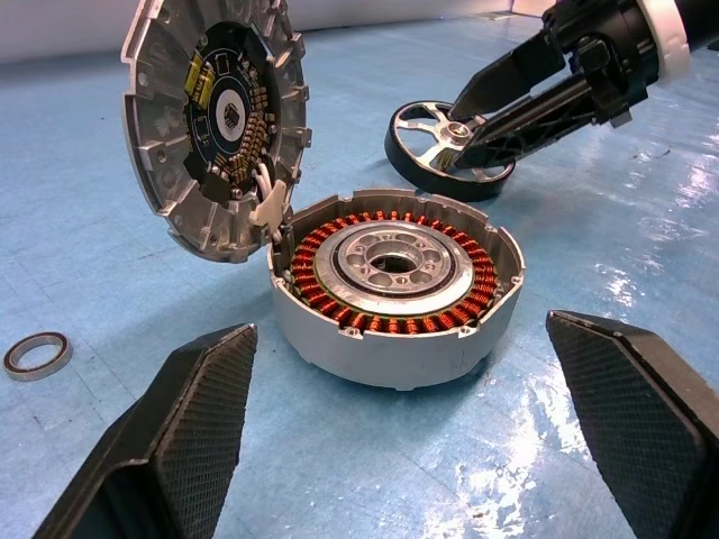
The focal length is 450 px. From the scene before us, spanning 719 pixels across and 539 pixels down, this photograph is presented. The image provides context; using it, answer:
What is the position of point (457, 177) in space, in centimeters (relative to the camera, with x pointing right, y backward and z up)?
(5.6, -25.6, 5.5)

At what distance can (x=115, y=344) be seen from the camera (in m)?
0.161

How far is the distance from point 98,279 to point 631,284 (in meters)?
0.246

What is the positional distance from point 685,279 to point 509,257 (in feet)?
0.392

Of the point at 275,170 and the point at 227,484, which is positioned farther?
the point at 275,170

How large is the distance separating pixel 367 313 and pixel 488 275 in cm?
4.9

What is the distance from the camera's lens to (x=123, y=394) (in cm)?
14.5

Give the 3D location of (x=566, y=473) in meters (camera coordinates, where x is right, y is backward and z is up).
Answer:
(0.063, -0.136, -0.062)

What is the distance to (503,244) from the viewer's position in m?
0.174

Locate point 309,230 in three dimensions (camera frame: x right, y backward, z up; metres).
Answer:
(-0.022, -0.187, 0.018)

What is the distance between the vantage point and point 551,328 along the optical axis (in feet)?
0.341

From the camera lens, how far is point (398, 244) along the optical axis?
178mm

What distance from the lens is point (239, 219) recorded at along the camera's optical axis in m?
0.145

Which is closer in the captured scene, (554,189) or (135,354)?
(135,354)

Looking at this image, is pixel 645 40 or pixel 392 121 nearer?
pixel 645 40

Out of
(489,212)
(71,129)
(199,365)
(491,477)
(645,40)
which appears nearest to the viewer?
(199,365)

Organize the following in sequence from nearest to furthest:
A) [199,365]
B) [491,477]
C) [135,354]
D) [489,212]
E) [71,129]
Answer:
[199,365] < [491,477] < [135,354] < [489,212] < [71,129]

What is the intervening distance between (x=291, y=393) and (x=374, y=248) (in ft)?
0.209

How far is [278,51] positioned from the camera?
0.152 m

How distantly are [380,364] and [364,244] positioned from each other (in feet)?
0.193

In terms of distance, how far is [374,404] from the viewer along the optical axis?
14.9 cm

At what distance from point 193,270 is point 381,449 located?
0.115 m

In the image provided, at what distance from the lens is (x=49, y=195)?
0.766 feet
